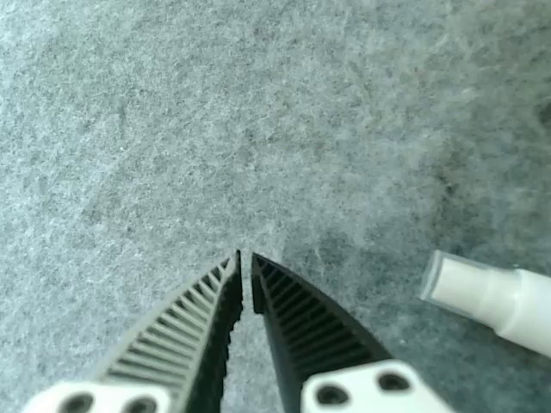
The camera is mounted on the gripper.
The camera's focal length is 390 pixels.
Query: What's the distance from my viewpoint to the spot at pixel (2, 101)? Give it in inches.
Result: From where the picture was taken, the spot at pixel (2, 101) is about 8.6 in away.
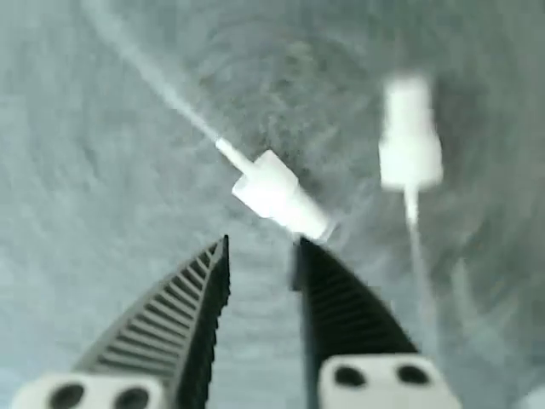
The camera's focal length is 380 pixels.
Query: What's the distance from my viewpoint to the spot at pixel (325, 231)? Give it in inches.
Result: From where the picture was taken, the spot at pixel (325, 231) is about 6.7 in away.
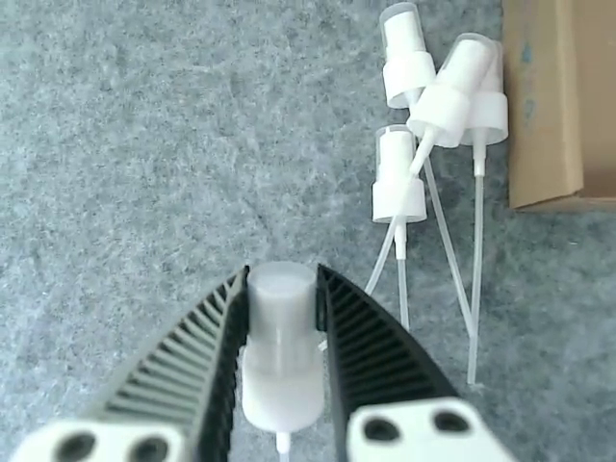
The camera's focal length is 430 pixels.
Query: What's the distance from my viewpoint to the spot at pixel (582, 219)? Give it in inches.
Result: From where the picture was taken, the spot at pixel (582, 219) is about 7.3 in away.
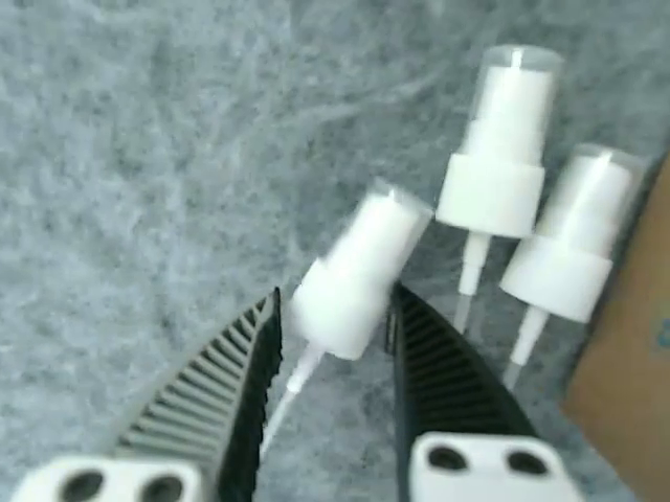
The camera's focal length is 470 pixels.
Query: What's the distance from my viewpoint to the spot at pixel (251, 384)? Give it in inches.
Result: From where the picture was taken, the spot at pixel (251, 384) is about 3.8 in away.
